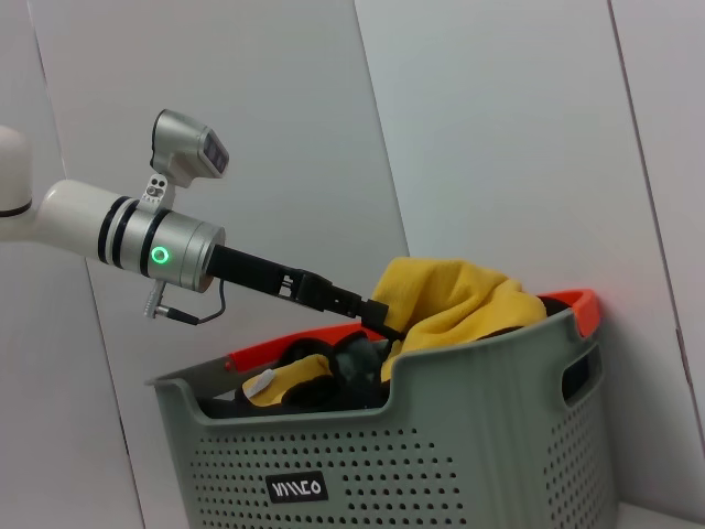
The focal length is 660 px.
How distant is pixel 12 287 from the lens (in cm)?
66.9

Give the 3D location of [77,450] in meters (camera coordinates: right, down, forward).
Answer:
(-0.287, 0.187, 0.685)

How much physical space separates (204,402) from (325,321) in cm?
27.2

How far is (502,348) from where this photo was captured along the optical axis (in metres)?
0.427

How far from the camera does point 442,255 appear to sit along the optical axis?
804mm

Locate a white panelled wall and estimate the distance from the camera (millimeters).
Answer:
(496, 132), 687 millimeters

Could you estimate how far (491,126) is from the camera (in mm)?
692

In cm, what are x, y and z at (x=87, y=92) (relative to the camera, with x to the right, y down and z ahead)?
(-28.8, -18.4, 71.2)

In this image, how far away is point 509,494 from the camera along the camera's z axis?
1.415ft

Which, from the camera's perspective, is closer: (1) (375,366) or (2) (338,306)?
(2) (338,306)

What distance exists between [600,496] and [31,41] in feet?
2.267

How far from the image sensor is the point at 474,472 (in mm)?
431

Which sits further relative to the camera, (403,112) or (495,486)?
(403,112)

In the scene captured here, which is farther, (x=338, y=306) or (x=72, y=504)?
(x=72, y=504)

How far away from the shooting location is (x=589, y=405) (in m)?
0.535

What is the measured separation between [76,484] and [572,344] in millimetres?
509

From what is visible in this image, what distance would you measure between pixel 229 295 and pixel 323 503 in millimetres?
334

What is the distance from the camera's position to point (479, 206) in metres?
0.729

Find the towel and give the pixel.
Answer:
(451, 304)
